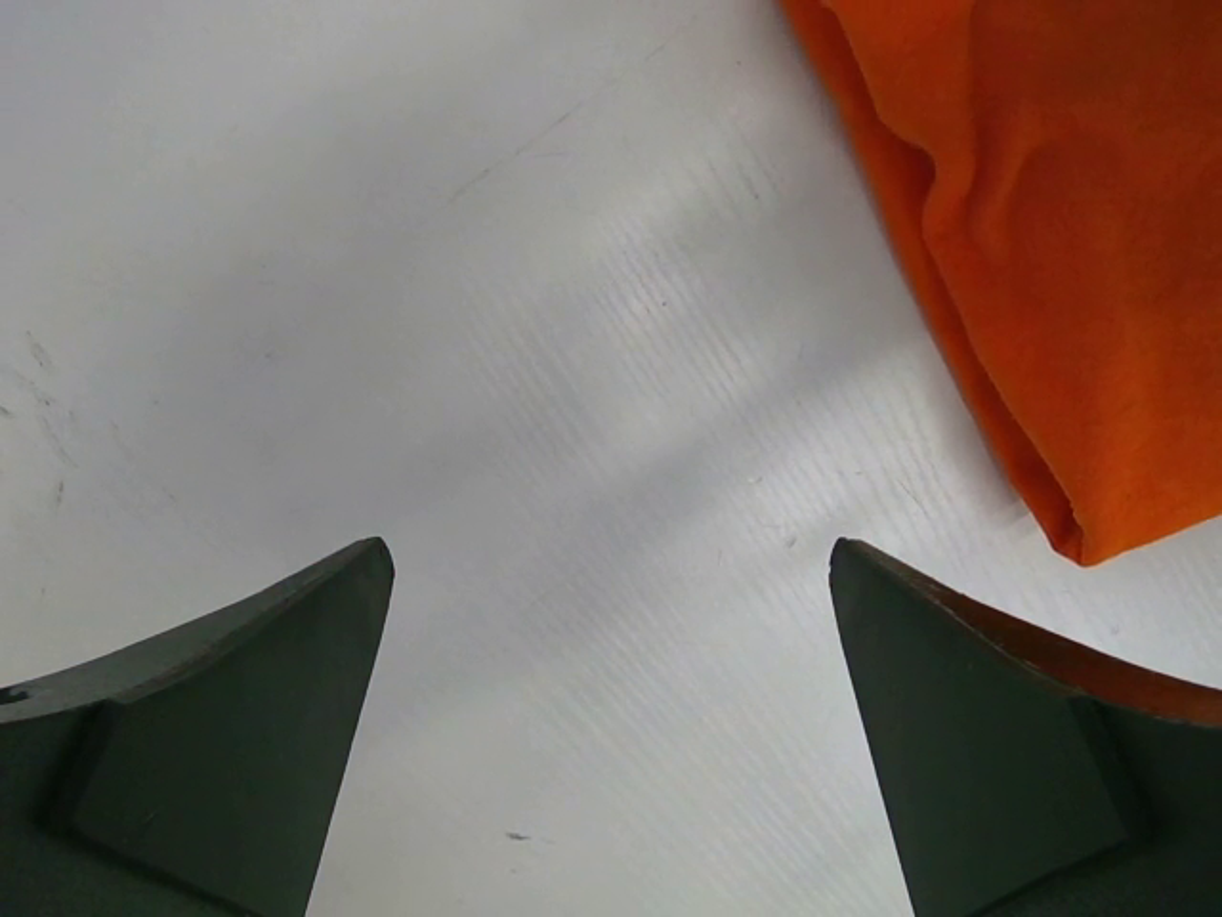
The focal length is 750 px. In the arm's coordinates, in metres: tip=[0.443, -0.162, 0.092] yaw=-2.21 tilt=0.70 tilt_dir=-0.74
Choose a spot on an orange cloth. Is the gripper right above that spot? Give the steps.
Orange cloth: pixel (1037, 138)
Where the gripper would land: (588, 479)
Offset right in the image ≈ 0.111 m
Offset up in the image ≈ 0.092 m
Image right, in the arm's axes = (cos(yaw), sin(yaw)) = (cos(-2.21), sin(-2.21)) = (-0.597, -0.803)
Image up, in the arm's axes = (-sin(yaw), cos(yaw)) = (0.803, -0.597)
Move = offset right · image right + offset up · image up = 0.111 · (-0.597, -0.803) + 0.092 · (0.803, -0.597) = (0.008, -0.144) m
Target = tip + move = (0.443, -0.162) + (0.008, -0.144) = (0.451, -0.306) m
Distance to move = √(0.008² + (-0.144)²) = 0.144 m
Lined up (within 0.02 m)? 0.144 ≥ 0.02, so no
